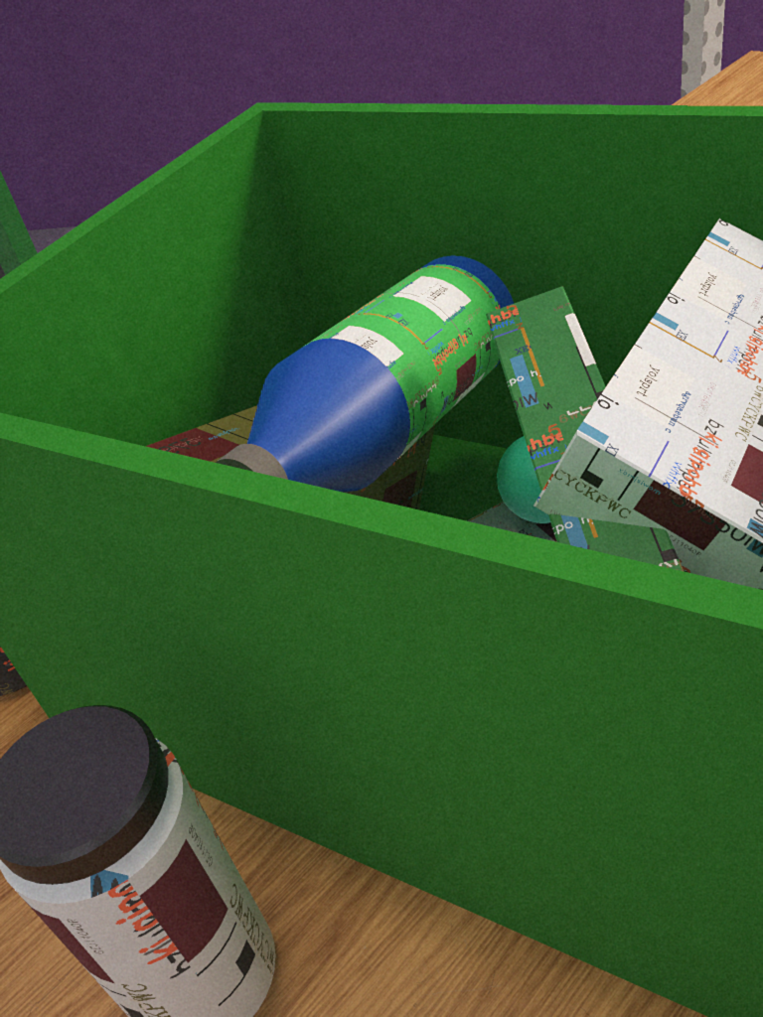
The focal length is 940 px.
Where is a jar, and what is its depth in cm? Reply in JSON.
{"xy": [130, 868], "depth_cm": 28.8}
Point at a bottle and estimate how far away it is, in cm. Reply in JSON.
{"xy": [376, 379], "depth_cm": 39.5}
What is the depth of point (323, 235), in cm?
57.2
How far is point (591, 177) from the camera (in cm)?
46.5
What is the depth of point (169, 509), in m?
0.296
